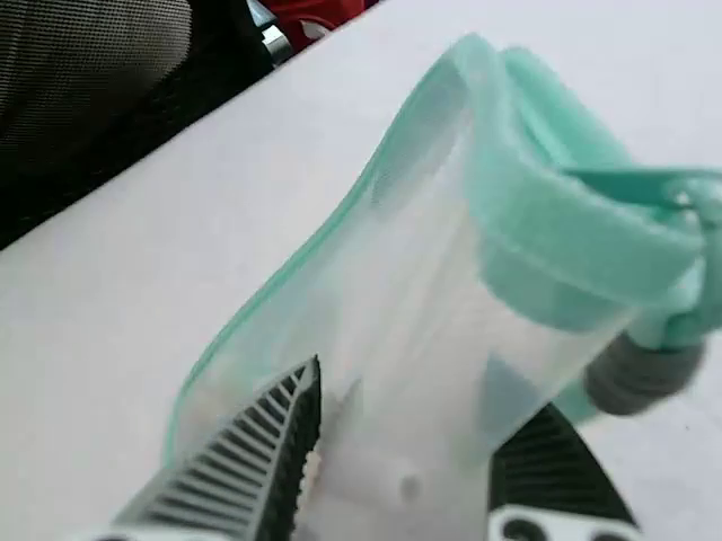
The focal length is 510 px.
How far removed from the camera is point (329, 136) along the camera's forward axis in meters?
0.296

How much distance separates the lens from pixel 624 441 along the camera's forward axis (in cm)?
19.1

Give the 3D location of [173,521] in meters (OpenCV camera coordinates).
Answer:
(-0.024, 0.032, 0.066)

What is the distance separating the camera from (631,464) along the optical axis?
0.615ft

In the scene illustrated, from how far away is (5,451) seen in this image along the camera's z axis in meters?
0.245

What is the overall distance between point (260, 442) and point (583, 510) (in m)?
0.048

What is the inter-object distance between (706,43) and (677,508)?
24.5 centimetres

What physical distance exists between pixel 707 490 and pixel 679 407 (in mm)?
30

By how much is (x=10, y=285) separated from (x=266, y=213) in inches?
6.13

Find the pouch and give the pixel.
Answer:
(429, 259)

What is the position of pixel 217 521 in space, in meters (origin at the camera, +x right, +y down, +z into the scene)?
(-0.019, 0.033, 0.068)

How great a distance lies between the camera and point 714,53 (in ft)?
0.903

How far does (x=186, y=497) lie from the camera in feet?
0.231

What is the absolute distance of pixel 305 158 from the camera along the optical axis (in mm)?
292

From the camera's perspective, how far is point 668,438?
191 millimetres
